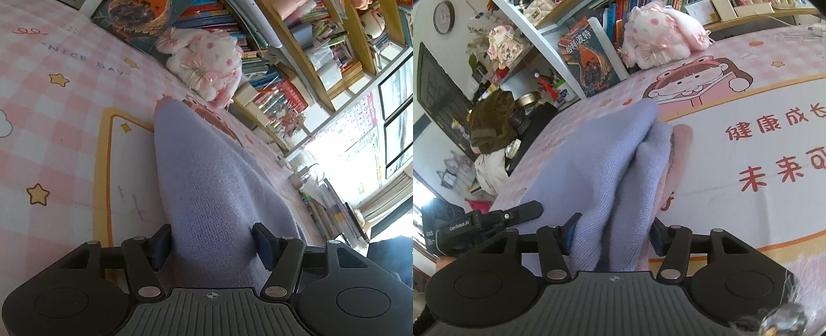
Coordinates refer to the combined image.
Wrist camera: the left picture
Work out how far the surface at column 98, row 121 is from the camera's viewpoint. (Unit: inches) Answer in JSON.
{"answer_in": 7.4}
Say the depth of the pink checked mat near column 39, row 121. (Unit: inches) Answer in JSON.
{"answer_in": 5.1}
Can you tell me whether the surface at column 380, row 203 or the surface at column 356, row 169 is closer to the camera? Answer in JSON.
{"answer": "surface at column 356, row 169"}
